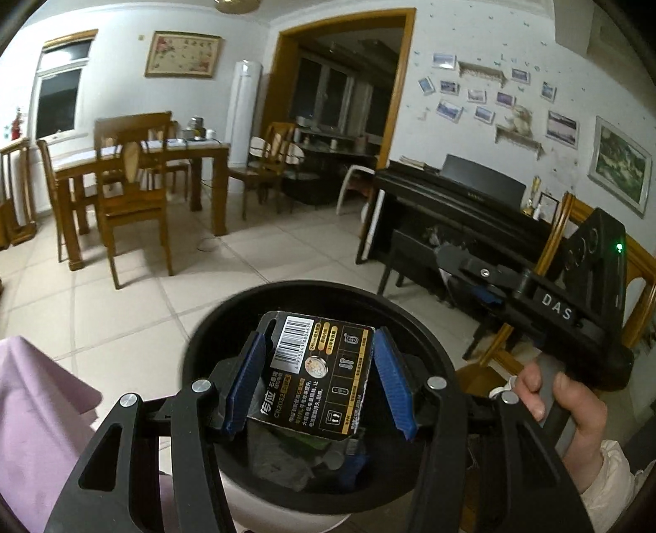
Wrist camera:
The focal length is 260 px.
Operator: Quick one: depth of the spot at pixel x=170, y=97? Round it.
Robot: 2.3 meters
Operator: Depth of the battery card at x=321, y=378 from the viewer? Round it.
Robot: 0.1 meters
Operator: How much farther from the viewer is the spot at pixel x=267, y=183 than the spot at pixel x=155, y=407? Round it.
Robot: 2.9 meters
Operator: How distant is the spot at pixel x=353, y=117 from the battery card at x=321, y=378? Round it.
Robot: 5.2 meters
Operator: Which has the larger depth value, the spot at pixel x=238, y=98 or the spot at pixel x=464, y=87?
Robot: the spot at pixel x=238, y=98
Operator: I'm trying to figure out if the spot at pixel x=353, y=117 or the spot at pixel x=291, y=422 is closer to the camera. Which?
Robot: the spot at pixel x=291, y=422
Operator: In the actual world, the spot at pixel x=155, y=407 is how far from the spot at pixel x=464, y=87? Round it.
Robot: 2.3 meters
